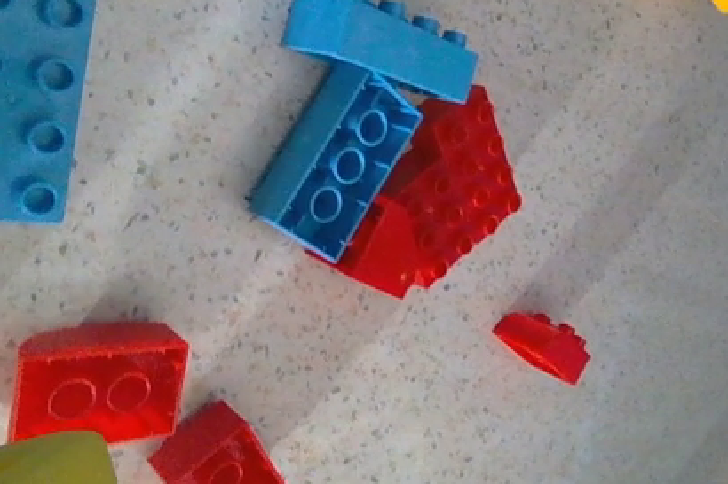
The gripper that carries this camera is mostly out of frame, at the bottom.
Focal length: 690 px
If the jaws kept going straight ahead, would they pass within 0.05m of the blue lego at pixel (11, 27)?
nope
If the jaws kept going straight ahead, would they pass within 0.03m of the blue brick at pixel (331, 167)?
nope
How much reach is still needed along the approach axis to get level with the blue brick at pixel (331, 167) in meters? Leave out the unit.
0.153
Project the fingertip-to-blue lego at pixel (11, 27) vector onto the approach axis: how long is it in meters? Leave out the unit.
0.099
